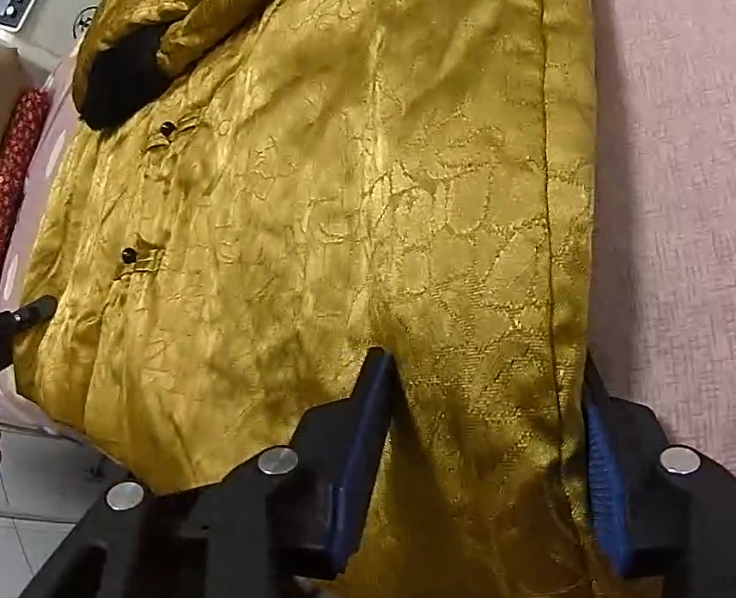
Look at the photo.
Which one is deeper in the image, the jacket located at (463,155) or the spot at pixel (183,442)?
The farther one is the spot at pixel (183,442).
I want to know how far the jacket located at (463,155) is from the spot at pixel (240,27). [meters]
0.23 meters or so.
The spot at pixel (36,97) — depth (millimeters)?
Somewhere near 809 millimeters.
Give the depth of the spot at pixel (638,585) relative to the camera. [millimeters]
Around 90 millimeters.
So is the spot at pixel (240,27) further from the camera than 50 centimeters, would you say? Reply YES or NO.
NO.
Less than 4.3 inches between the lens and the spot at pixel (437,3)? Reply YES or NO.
NO.
